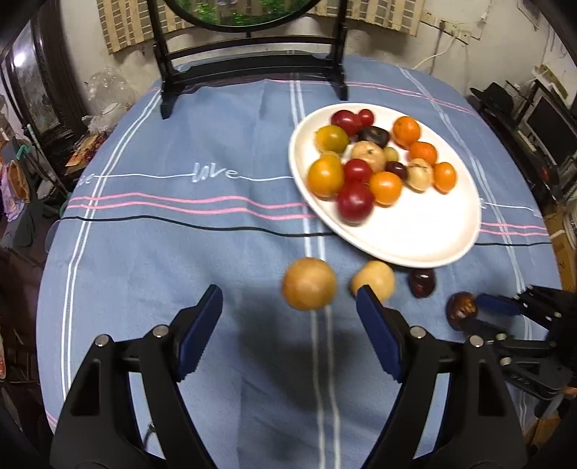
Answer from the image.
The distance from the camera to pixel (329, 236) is 216 mm.
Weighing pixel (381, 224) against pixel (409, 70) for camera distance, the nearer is pixel (381, 224).
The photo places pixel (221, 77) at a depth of 352 mm.
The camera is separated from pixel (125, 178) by 244 mm.
